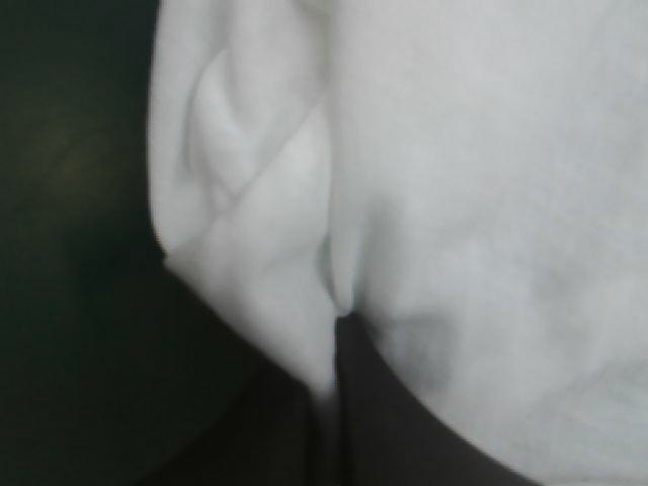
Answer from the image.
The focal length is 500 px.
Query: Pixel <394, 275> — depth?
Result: 108 millimeters.
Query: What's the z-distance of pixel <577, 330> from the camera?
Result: 117 millimeters.
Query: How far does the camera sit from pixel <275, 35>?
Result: 96 millimeters.
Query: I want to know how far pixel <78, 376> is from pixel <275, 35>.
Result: 82 millimeters.
